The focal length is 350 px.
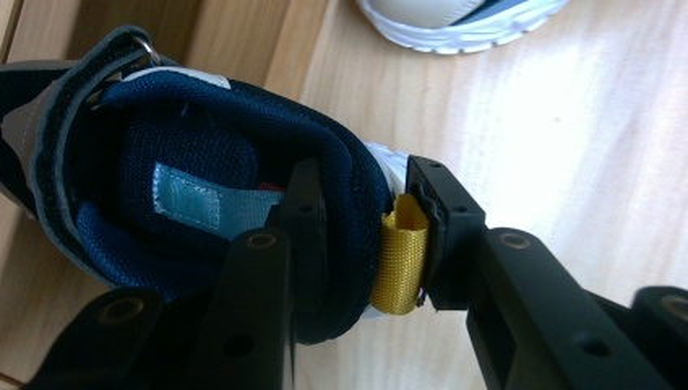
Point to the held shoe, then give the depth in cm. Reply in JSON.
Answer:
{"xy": [202, 202], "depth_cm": 11.1}

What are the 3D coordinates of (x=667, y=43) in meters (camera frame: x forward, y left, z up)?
(0.186, -0.173, 0.080)

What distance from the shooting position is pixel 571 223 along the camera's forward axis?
194 millimetres

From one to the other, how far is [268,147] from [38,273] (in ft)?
0.783

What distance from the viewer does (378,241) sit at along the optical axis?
0.302 ft

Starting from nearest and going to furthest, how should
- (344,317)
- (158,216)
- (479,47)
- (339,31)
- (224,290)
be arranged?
(224,290) < (344,317) < (158,216) < (479,47) < (339,31)

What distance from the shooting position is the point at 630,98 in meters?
0.189

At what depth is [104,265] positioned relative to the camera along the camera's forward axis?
100mm

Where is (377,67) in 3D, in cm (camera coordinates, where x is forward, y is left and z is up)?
(20.8, -2.1, 7.5)

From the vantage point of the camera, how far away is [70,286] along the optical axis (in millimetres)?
240

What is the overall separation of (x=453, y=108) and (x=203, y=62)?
15.8 cm

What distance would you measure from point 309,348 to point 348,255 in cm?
15.0

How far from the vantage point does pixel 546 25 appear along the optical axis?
0.638ft

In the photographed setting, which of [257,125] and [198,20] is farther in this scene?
[198,20]

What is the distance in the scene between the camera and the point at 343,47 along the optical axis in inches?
8.32

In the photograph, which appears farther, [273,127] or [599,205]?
[599,205]

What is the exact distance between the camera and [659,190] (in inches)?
7.38
